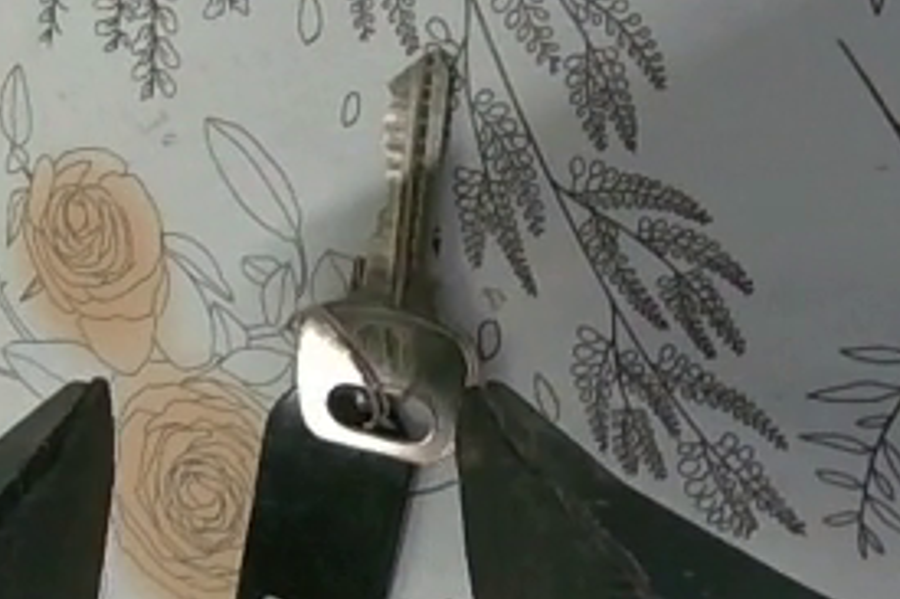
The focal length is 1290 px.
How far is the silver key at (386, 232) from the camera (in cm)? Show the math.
Actual size ≈ 4.6 cm
Edges: (386, 109), (386, 456)
Size in pixels = 456 - 109 = 347 px
Distance from the camera = focal length * actual size / size in pixels = 1290 * 4.6 / 347 = 17.1 cm
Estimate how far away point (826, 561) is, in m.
0.15
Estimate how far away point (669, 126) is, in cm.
14.8
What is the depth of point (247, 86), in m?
0.17
